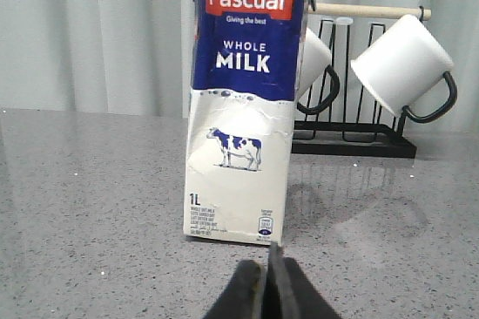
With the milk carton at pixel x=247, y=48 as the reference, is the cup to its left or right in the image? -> right
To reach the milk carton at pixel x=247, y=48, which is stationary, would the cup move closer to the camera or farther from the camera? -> closer
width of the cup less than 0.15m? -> yes
